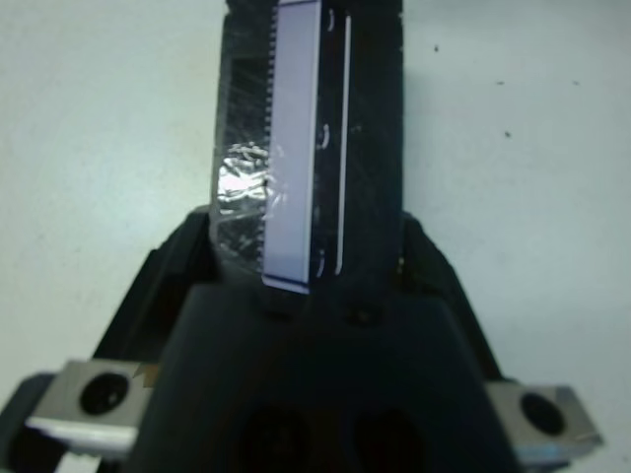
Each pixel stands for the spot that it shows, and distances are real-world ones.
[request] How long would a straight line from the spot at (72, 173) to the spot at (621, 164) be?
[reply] Roughly 21.8 centimetres
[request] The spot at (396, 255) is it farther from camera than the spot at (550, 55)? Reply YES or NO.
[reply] NO
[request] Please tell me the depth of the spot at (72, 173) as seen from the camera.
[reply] Roughly 10.8 centimetres
